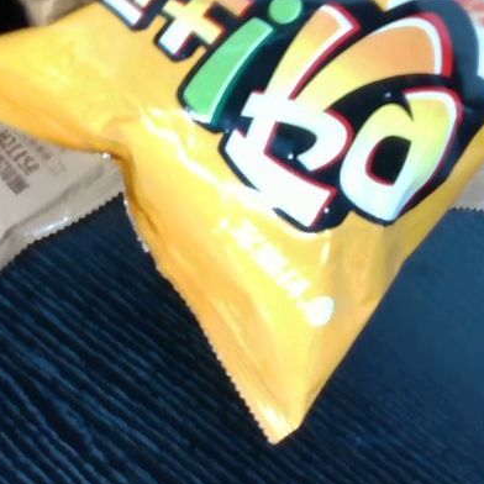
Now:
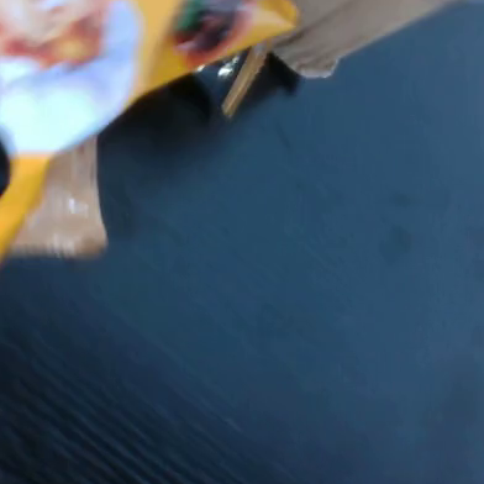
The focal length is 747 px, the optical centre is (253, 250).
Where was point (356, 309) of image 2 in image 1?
out of view
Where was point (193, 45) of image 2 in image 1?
out of view
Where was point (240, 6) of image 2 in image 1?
out of view
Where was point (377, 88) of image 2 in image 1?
out of view
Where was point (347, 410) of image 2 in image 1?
out of view
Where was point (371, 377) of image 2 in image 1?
out of view
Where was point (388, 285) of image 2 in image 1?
out of view
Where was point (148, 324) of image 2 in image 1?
out of view
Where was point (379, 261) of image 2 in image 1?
out of view
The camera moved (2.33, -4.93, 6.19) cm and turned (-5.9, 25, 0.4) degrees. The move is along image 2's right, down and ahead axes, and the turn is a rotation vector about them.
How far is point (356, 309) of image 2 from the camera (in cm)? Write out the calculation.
Match in image 1: out of view, so can't triangulate
Depth ≈ 31.9 cm
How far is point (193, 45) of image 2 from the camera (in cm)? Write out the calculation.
Match in image 1: out of view, so can't triangulate
Depth ≈ 22.2 cm
